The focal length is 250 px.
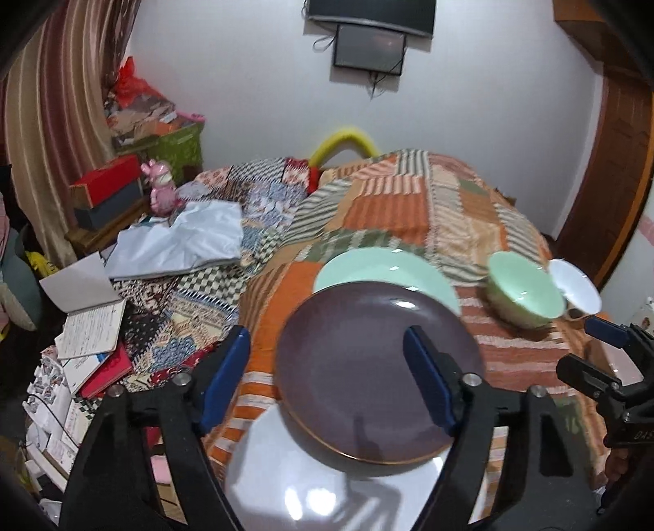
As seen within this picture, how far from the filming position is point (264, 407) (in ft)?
0.592

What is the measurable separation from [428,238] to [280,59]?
56.60 inches

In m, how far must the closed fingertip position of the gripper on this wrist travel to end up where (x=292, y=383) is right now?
0.082

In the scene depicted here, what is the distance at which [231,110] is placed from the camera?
4.326 ft

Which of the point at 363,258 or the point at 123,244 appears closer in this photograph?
the point at 363,258

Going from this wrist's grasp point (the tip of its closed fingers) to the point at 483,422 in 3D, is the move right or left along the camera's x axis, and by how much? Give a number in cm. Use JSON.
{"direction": "right", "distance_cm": 4.4}

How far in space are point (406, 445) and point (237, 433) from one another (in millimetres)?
136

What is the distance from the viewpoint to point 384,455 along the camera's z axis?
0.131 meters

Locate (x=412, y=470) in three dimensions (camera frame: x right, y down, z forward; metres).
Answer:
(0.069, 0.168, 0.143)

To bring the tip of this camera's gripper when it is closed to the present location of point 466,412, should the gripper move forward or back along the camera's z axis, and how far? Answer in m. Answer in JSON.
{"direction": "back", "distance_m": 0.074}

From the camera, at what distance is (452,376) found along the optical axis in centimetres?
7.3

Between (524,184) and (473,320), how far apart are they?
6.537 feet

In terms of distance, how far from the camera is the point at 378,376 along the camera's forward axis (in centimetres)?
20.6

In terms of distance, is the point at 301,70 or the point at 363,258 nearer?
the point at 363,258

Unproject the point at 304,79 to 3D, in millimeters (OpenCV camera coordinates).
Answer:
(-140, -1107, 1204)

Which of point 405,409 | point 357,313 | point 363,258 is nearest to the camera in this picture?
point 405,409

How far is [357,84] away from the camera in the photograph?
121.8 cm

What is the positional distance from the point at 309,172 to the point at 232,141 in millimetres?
879

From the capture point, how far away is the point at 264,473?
0.427 feet

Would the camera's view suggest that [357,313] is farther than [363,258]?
No

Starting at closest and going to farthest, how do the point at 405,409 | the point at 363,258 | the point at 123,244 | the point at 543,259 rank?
1. the point at 405,409
2. the point at 363,258
3. the point at 543,259
4. the point at 123,244

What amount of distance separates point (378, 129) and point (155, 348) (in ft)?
5.154

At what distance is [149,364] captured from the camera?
0.376m

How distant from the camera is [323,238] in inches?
16.54

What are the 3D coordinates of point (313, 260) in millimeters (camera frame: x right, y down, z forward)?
(-21, -4, 365)

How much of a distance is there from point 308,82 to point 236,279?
1306 mm

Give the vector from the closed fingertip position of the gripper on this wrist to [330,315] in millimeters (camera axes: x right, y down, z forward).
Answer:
(3, 16, 115)
